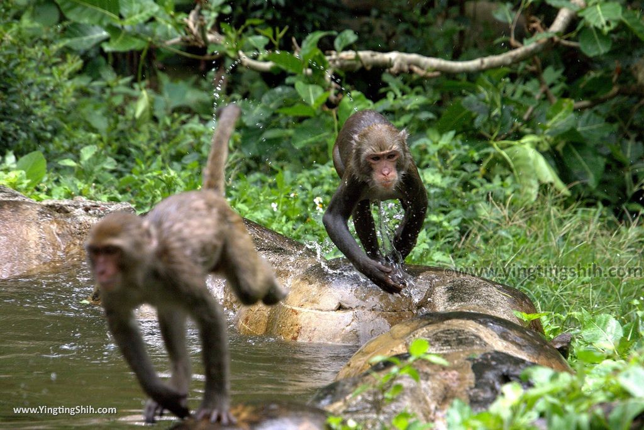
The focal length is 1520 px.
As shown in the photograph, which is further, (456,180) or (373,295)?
(456,180)

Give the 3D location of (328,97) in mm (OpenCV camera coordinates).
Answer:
(85, -1518, 19687)

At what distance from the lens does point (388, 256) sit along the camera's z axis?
12.7 meters

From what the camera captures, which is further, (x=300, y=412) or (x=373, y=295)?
(x=373, y=295)

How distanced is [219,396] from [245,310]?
234 inches

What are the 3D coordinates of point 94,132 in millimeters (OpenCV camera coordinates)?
(-3267, -1185, 21797)

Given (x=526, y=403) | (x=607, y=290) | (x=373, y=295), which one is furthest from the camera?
(x=607, y=290)

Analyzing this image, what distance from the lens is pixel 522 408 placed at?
5828 mm

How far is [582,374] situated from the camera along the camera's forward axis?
600cm

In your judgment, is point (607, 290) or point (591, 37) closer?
point (607, 290)

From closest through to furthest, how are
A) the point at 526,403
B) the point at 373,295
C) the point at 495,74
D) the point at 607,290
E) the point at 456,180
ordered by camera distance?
the point at 526,403, the point at 373,295, the point at 607,290, the point at 456,180, the point at 495,74

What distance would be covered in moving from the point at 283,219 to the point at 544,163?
11.6 feet

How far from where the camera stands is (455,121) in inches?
774

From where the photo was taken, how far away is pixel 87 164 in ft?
59.4

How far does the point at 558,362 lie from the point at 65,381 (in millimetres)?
2930

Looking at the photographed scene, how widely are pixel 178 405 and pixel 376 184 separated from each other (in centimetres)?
552

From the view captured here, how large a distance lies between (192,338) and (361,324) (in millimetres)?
1284

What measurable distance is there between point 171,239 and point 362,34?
814 inches

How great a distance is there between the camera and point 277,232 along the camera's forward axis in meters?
14.7

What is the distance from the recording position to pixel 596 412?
5.56m

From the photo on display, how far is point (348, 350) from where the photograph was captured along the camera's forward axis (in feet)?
35.5

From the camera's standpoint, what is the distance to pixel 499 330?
837 centimetres

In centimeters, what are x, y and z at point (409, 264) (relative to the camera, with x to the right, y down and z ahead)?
(71, 41, 1236)
